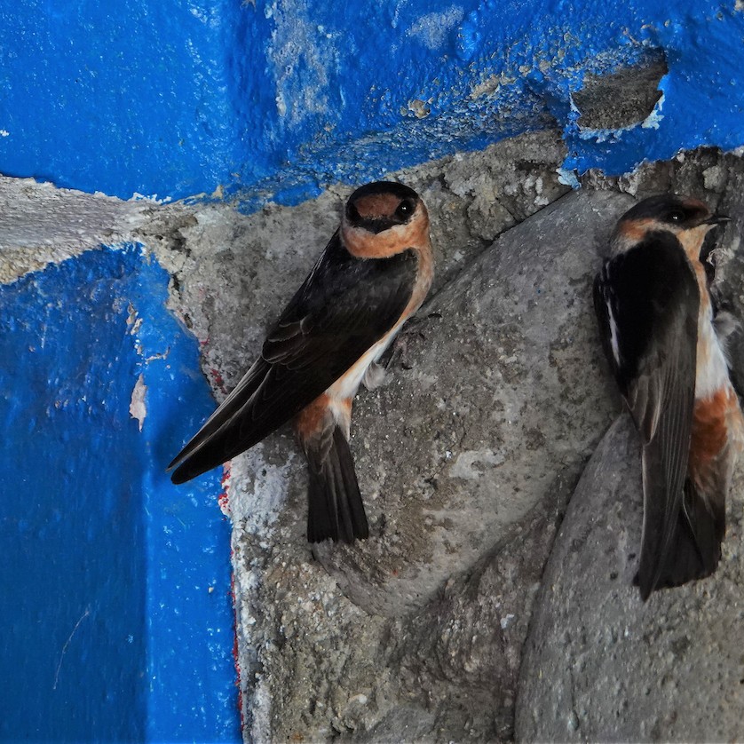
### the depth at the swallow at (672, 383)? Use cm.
52

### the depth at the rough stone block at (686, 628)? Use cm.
49

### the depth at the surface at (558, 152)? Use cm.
58

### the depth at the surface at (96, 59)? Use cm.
56

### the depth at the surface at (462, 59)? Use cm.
55

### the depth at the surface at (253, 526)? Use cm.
62

